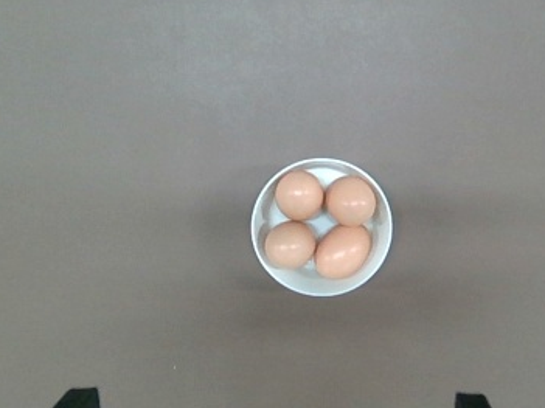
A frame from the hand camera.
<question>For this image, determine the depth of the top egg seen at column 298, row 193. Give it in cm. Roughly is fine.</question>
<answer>That's 50 centimeters.</answer>
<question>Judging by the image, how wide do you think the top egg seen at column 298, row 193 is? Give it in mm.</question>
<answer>roughly 39 millimeters</answer>
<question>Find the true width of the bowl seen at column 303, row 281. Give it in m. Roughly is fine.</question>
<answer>Around 0.12 meters across.</answer>
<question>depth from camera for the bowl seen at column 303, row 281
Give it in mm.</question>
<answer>Its depth is about 525 millimeters.</answer>
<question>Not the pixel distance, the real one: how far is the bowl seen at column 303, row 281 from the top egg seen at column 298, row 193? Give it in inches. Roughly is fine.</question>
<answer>The distance is about 3 inches.</answer>
